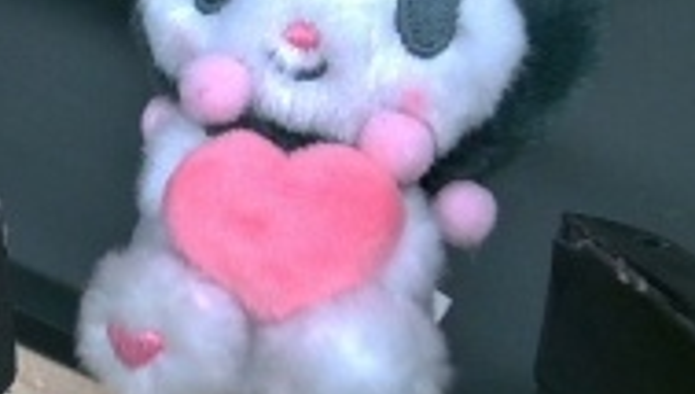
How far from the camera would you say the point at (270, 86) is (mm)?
110 mm
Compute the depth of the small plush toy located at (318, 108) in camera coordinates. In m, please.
0.110 m
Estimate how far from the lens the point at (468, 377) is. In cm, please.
15.4 cm
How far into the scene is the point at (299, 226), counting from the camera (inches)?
4.1 in
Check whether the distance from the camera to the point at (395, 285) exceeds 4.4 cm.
Yes
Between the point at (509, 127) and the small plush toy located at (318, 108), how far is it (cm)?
3.0 cm
